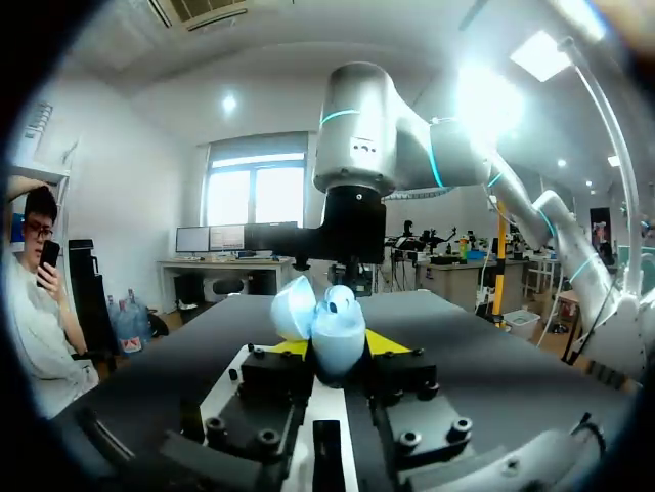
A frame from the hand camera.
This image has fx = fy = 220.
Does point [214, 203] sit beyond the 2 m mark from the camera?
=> Yes
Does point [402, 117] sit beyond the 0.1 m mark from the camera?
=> Yes
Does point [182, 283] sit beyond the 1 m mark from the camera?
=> Yes
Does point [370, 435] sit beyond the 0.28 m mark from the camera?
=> No
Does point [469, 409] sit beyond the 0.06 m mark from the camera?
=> Yes
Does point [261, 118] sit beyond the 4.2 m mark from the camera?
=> No
